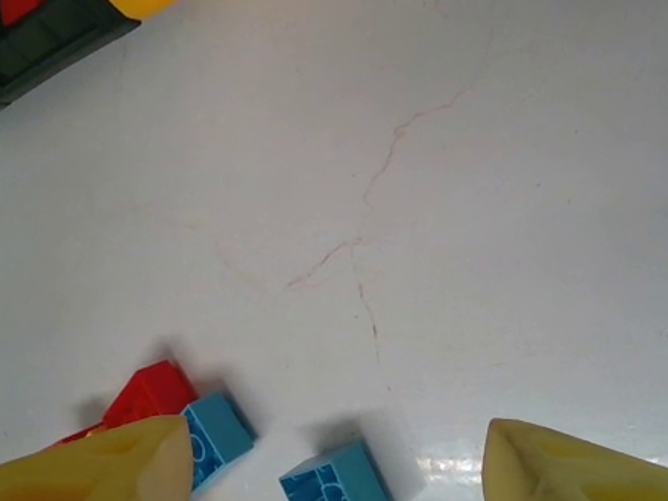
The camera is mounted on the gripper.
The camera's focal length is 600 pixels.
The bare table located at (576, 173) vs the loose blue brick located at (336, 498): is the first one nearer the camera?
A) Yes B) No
A

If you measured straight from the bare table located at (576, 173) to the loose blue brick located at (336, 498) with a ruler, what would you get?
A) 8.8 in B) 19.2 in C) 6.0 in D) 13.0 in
C

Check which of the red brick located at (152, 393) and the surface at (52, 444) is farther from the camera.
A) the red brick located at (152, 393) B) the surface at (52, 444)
B

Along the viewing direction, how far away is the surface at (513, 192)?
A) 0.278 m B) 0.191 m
B

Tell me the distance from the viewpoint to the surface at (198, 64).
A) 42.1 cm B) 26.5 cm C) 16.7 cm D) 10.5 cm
B

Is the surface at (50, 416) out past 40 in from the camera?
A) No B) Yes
A

